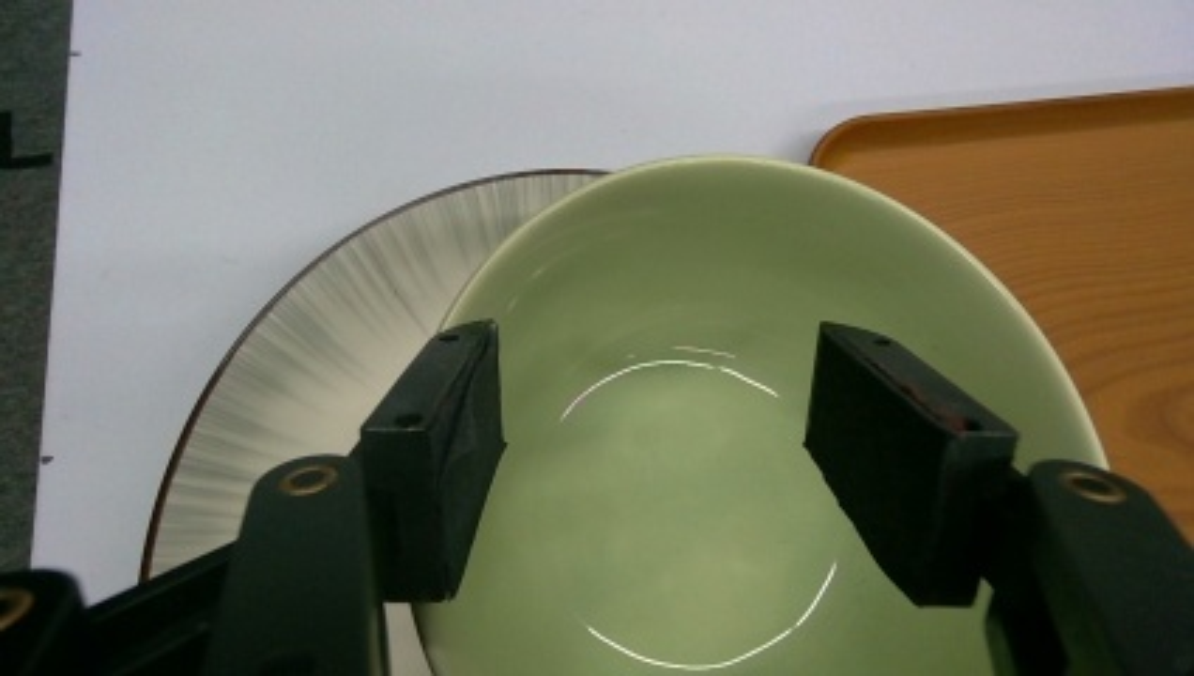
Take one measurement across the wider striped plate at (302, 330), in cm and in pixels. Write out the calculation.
Real size: about 11.0 cm
Opposite edges: (143, 559), (489, 177)
Size in the image = sqrt((489 - 143)^2 + (559 - 177)^2) = 515 px
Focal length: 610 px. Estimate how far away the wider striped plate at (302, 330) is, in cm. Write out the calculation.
Depth = focal length * real size / size in the image = 610 * 11.0 / 515 = 13.0 cm
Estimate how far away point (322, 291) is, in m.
0.142
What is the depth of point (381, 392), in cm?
15.7
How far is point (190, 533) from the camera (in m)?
0.123
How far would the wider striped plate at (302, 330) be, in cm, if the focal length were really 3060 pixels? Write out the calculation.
Depth = focal length * real size / size in the image = 3060 * 11.0 / 515 = 65.4 cm
